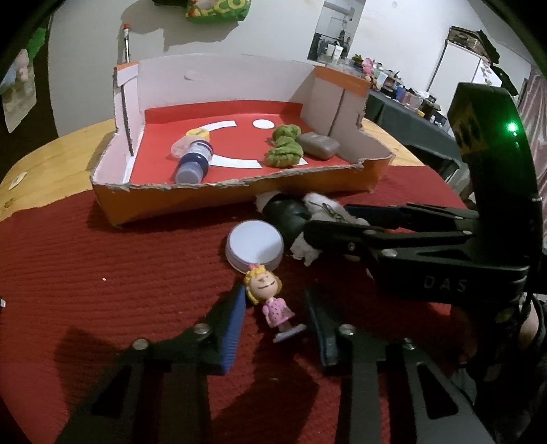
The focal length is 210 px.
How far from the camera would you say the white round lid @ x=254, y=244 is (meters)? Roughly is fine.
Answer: Maybe 0.14 m.
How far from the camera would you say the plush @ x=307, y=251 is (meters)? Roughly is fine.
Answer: Maybe 0.14 m.
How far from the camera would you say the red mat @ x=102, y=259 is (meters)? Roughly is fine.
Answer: Maybe 0.12 m.
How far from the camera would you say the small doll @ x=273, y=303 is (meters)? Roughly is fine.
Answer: Maybe 0.12 m.
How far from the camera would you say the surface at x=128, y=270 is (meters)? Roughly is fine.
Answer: Maybe 0.12 m.
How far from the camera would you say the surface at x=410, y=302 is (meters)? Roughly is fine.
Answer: Maybe 0.14 m.
